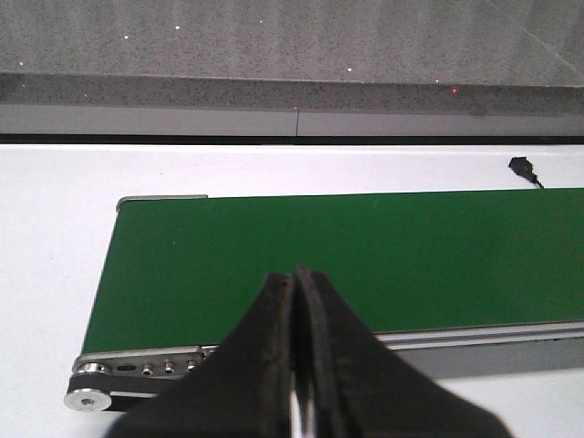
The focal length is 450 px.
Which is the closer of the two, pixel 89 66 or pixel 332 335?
pixel 332 335

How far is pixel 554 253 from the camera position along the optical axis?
15.26 inches

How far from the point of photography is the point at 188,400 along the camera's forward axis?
0.200ft

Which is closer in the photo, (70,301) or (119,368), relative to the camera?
(119,368)

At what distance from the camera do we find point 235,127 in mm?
593

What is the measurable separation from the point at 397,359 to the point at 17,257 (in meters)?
0.463

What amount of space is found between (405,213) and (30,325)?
0.343 meters

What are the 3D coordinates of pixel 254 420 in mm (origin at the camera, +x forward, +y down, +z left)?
(55, 27, 5)

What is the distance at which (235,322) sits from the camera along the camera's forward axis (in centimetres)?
31.5

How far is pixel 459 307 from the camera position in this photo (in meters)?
0.340

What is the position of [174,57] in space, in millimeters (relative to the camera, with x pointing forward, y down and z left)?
(571, -179, 150)

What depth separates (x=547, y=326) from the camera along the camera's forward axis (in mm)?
337

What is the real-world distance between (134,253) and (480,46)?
56.1 centimetres

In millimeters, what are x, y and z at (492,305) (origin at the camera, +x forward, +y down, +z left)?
(343, 81, -152)

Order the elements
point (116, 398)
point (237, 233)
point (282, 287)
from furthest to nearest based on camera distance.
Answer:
point (237, 233)
point (116, 398)
point (282, 287)

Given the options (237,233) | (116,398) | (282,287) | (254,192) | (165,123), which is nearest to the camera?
(282,287)

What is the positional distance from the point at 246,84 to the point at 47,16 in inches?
13.32

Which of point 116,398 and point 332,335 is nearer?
point 332,335

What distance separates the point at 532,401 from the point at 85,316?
378 mm

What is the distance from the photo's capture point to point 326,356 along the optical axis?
0.251ft

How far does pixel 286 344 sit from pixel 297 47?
58.3 cm

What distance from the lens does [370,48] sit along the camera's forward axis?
0.628m

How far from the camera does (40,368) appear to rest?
1.168 ft
